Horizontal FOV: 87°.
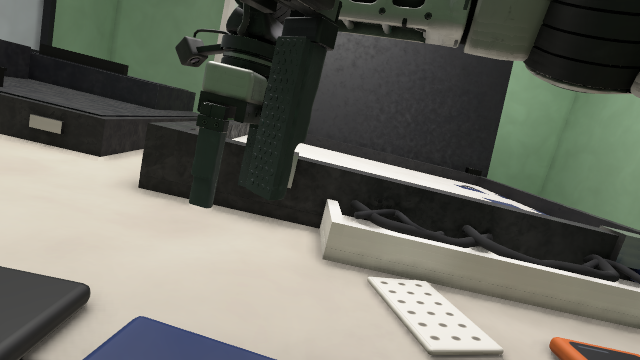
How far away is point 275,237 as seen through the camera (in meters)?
0.818

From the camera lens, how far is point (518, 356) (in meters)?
0.563

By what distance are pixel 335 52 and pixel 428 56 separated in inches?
26.87

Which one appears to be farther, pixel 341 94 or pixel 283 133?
pixel 341 94

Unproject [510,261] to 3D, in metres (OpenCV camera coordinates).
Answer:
(0.435, 0.186, 0.778)

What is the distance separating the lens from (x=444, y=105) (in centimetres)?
249.6

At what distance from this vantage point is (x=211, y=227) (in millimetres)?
782

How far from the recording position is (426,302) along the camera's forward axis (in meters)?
0.647

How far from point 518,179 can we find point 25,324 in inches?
210.91

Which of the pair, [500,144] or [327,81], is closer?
[327,81]

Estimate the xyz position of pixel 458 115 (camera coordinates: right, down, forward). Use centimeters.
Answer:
(101.8, -47.4, 250.4)

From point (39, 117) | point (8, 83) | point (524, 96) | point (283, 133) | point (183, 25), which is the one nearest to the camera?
point (283, 133)

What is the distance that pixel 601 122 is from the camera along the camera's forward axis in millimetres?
4048

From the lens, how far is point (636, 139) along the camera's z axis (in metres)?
3.571

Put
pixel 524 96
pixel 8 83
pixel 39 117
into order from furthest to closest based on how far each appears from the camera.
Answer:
pixel 524 96 → pixel 8 83 → pixel 39 117

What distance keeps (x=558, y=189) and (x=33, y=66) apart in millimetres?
5391

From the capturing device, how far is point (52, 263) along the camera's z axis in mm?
500

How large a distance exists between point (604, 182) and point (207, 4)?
5.103m

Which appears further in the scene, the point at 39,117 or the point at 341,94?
the point at 341,94

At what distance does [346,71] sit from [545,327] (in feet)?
6.797

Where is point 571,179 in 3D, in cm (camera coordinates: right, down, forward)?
(316.7, -0.6, 429.0)

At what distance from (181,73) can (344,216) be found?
414.4cm

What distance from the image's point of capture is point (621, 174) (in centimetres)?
364.5
